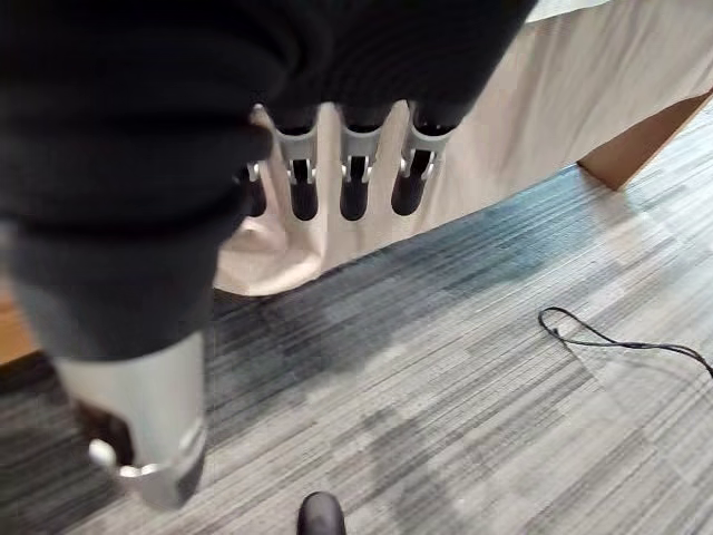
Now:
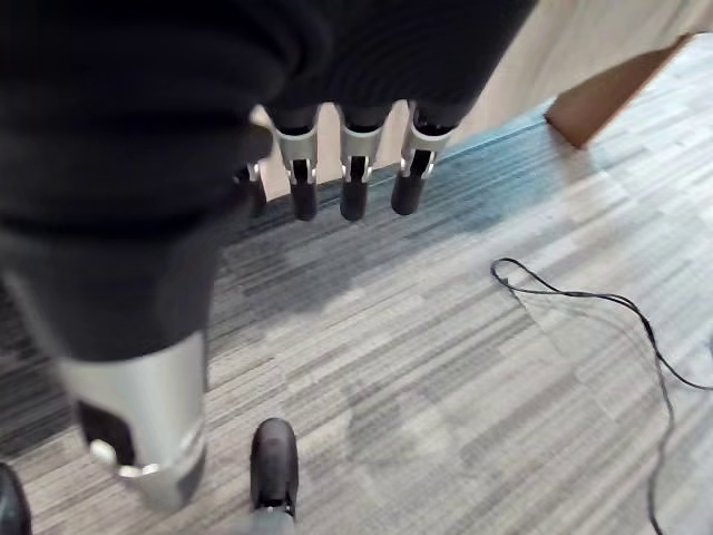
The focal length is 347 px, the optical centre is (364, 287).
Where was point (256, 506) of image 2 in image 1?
out of view
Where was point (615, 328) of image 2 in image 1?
on the gripper
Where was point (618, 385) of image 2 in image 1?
on the gripper
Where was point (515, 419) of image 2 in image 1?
on the gripper
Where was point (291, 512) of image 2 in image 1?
out of view
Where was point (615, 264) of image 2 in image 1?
on the gripper
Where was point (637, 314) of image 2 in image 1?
on the gripper
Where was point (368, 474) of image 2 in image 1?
out of view
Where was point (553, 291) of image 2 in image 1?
on the gripper
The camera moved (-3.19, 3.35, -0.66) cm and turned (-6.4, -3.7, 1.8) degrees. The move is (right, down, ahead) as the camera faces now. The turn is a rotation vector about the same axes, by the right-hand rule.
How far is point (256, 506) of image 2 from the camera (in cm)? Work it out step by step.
Same point in image 1: out of view, so can't triangulate
Estimated depth: about 55.5 cm
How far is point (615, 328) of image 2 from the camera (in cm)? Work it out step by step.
Same point in image 1: it moves with the camera, so can't triangulate
Estimated depth: about 6.1 cm
